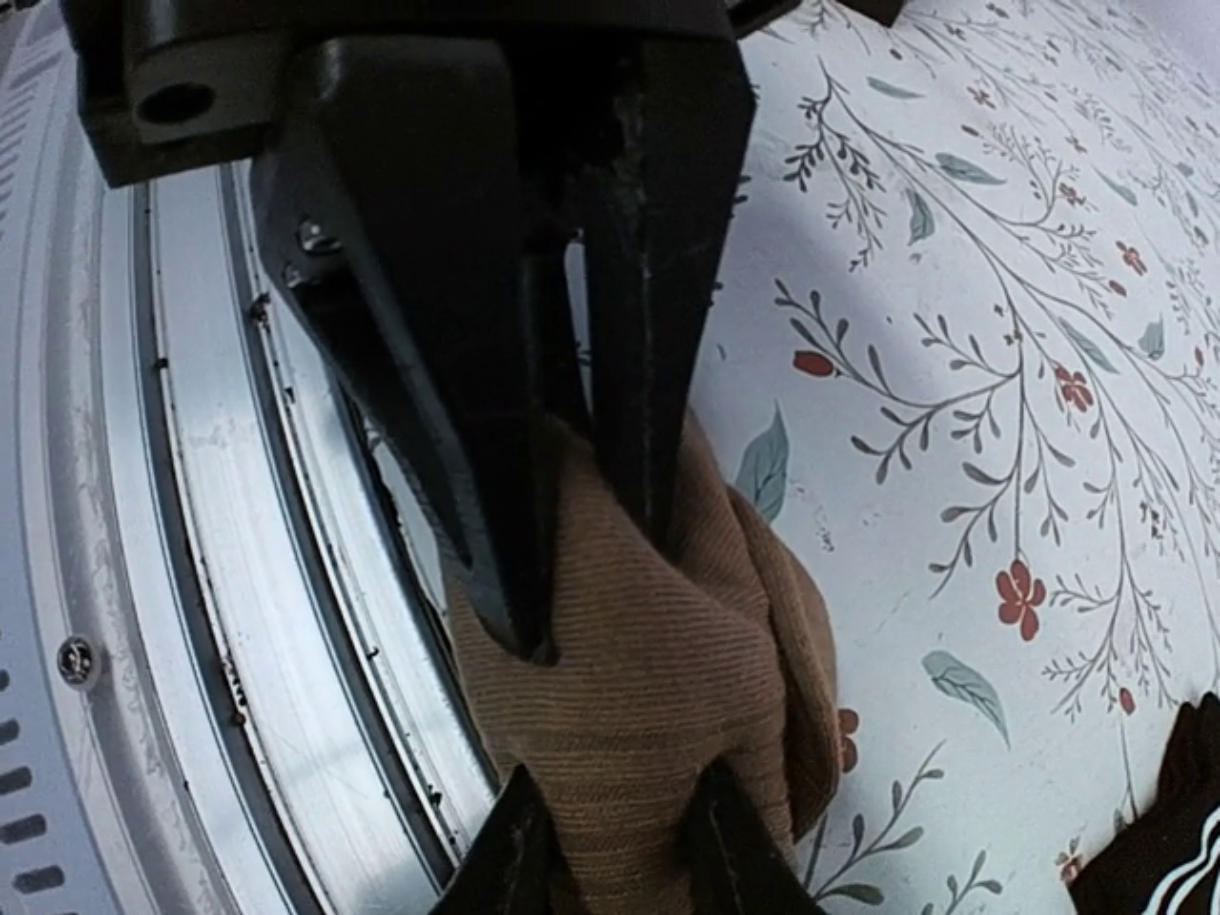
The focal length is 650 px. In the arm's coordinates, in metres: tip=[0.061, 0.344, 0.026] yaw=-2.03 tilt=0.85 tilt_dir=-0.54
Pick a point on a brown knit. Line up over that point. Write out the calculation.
Brown knit: at (696, 652)
Going straight down, the gripper lands at: (621, 786)
Offset right in the picture ≈ 0.008 m
Offset up in the picture ≈ 0.020 m
Picture right, in the arm's axes = (cos(yaw), sin(yaw)) = (cos(-2.03), sin(-2.03)) = (-0.443, -0.896)
Picture up, in the arm's axes = (-sin(yaw), cos(yaw)) = (0.896, -0.443)
Move = offset right × picture right + offset up × picture up = 0.008 × (-0.443, -0.896) + 0.020 × (0.896, -0.443) = (0.014, -0.016) m
New position = tip + move = (0.061, 0.344) + (0.014, -0.016) = (0.075, 0.328) m
Length of the move = √(0.014² + (-0.016)²) = 0.021 m
Lined up to begin with (within 0.02 m)? 0.021 ≥ 0.02, so no
